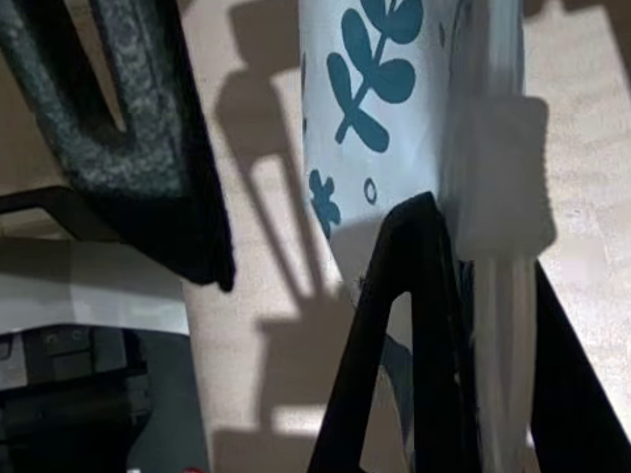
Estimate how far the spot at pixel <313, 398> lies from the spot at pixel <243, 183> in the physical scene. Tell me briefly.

7.1cm or so.

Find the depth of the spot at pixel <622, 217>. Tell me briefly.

Roughly 25.1cm.

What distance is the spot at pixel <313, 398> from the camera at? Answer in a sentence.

It's 25.4cm away.

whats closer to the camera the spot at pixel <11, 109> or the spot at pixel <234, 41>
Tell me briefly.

Closer: the spot at pixel <234, 41>

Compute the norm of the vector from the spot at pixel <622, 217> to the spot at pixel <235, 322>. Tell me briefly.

Looks like 12.3cm.

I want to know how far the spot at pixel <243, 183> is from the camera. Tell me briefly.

Depth: 27.0cm.

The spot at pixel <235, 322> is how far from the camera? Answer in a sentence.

It's about 26.3cm away.

